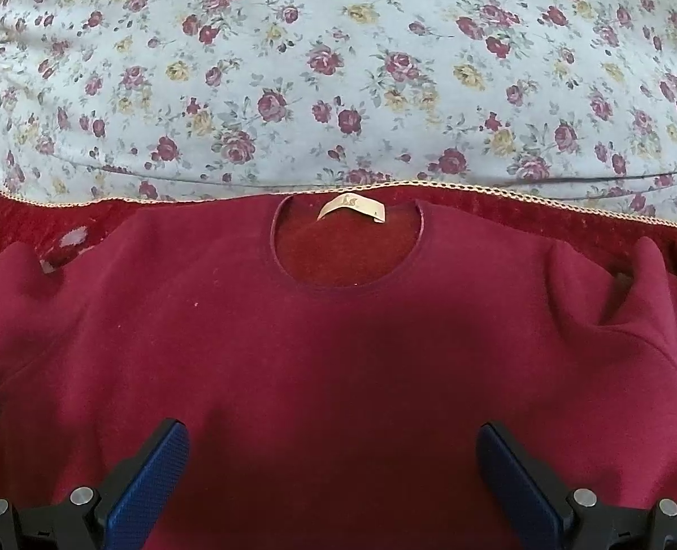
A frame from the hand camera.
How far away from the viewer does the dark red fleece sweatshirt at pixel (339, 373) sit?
0.146 m
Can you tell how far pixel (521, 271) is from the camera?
0.192 m
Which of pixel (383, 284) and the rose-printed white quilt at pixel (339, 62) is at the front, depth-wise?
pixel (383, 284)
